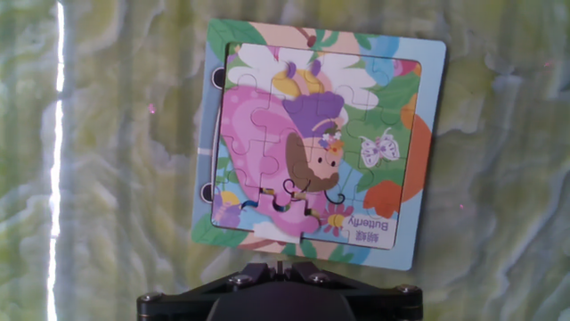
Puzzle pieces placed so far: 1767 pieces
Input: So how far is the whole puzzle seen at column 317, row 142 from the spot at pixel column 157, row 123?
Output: about 0.108 meters
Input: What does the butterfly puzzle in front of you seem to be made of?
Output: Wood or thick cardboard
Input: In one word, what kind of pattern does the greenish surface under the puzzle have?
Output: Marbled
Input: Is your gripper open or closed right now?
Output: My gripper looks closed, with its tips meeting in the middle.
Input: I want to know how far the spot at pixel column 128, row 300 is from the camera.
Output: about 0.287 meters
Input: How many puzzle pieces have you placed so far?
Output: I have placed 1767 pieces so far.
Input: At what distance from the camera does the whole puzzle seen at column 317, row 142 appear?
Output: about 0.260 meters
